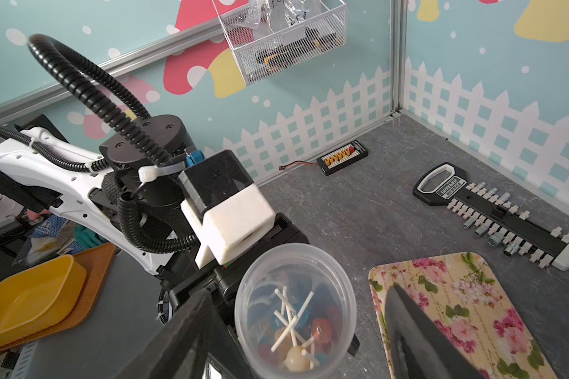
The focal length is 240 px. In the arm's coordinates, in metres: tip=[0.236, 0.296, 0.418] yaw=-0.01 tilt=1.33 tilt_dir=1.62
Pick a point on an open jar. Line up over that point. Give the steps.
Open jar: at (345, 299)
Spot straight below the gripper: (309, 331)
Error right in the image ≈ 0.018 m
Error up in the image ≈ 0.012 m
Image right, in the arm's axes = (cos(yaw), sin(yaw)) = (cos(-0.01), sin(-0.01)) = (1.000, -0.010)
Image up, in the arm's axes = (-sin(yaw), cos(yaw)) = (0.010, 1.000)
Move = error right × image right + error up × image up = 0.018 × (1.000, -0.010) + 0.012 × (0.010, 1.000) = (0.018, 0.012) m
New position = tip + move = (0.236, 0.296) + (0.018, 0.012) = (0.254, 0.308) m
Distance to move = √(0.018² + 0.012²) = 0.022 m
Lined up before moving (within 0.02 m)? 0.022 ≥ 0.02, so no
